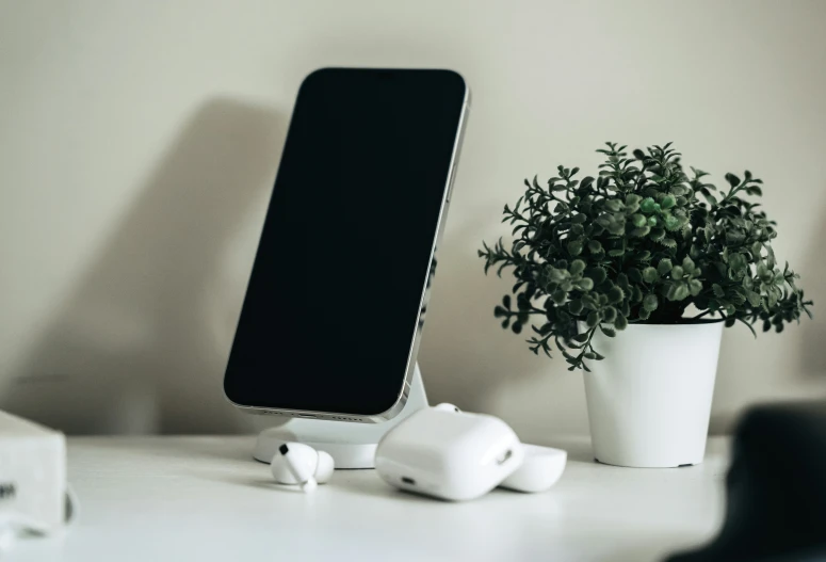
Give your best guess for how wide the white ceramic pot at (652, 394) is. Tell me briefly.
About 6.3cm across.

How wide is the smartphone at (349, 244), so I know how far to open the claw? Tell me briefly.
7.1cm

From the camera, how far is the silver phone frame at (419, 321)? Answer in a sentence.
It's roughly 53.0cm from the lens.

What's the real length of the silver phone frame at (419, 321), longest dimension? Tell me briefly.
Roughly 14.3cm at its longest.

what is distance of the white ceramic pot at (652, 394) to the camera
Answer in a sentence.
It's 53.4cm away.

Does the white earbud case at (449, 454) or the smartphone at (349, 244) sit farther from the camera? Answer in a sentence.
That would be the smartphone.

